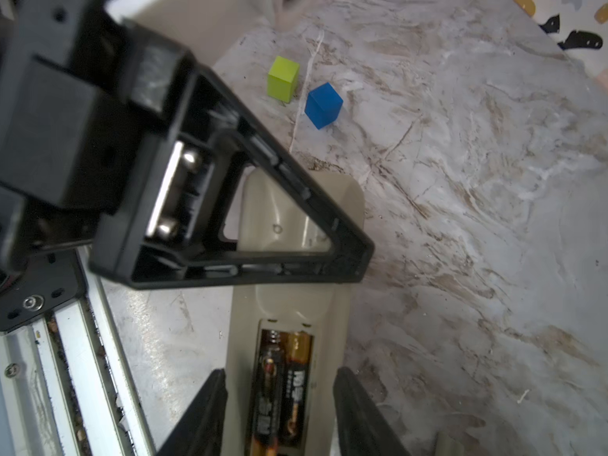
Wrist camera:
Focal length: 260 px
Q: Distance and direction, both horizontal and vertical, from the gripper's aim to the green block at (283, 72)?
A: Right: 0.7 cm, up: 10.4 cm.
Q: Distance and direction, both horizontal and vertical, from the gripper's aim to the blue block at (325, 101)?
A: Right: 5.4 cm, up: 7.6 cm.
Q: How far in front of the tool tip does the green block at (283, 72) sit along the gripper's axis, ignoring sideways offset?
A: Approx. 29.1 cm.
Q: By how much should the gripper move forward to bring its tips level with the blue block at (325, 101)?
A: Approx. 26.8 cm.
